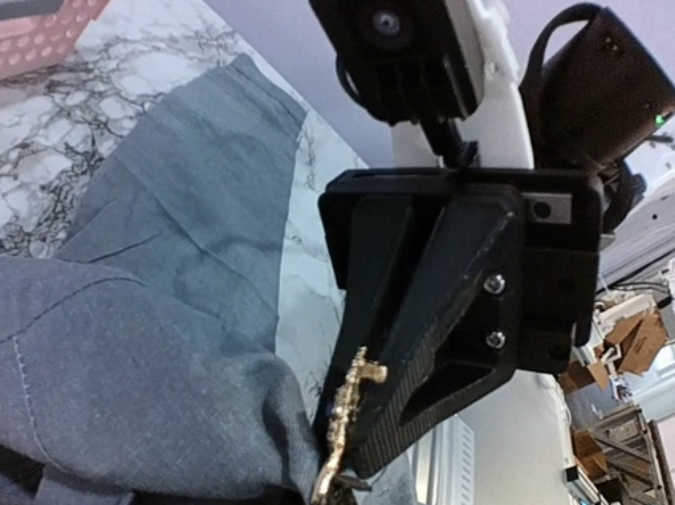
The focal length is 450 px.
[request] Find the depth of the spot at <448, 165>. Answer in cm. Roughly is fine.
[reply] 15 cm
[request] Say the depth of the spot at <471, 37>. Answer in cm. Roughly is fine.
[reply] 11 cm
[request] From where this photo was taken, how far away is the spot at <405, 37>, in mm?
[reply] 105 mm
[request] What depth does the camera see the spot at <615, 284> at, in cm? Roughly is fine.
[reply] 69 cm
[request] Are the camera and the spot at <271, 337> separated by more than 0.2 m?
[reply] yes
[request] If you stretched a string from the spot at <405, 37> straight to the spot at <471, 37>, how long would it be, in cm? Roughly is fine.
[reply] 2 cm
